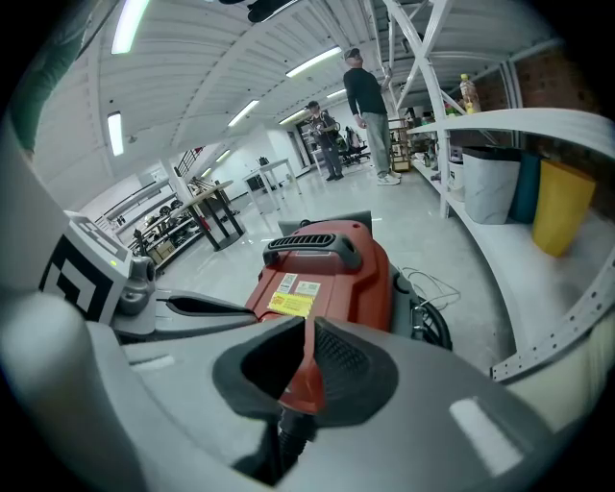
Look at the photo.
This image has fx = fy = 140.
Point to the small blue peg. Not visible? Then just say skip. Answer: skip
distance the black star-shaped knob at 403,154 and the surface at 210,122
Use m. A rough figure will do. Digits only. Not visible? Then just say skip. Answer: skip
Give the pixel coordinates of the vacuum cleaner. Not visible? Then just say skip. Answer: 327,273
